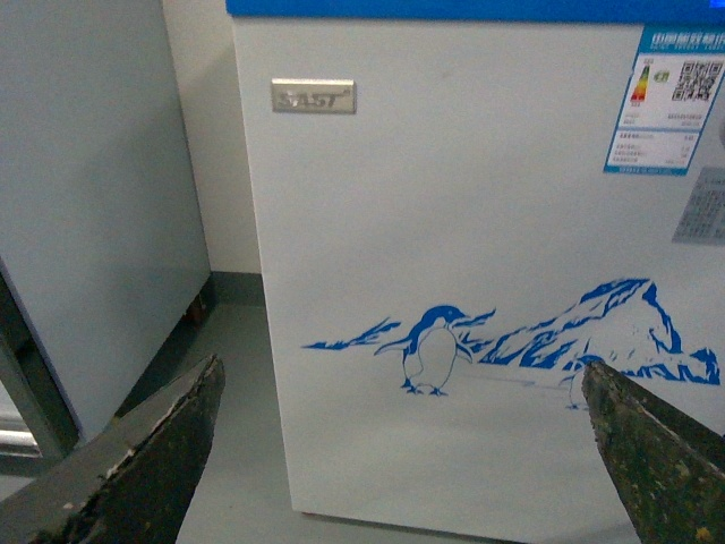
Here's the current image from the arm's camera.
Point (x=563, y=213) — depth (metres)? Measured from the camera, point (x=563, y=213) is 0.399 m away.
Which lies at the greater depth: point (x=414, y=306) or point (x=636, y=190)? Of point (x=414, y=306) and point (x=636, y=190), the camera is farther from point (x=414, y=306).
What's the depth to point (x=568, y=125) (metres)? The range from the camera to point (x=568, y=125) is 0.360 m.
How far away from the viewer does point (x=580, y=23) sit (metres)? Point (x=580, y=23) appears at a camera distance of 0.321 m.
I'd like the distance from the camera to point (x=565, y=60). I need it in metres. Point (x=565, y=60) is at a depth of 0.336 m.
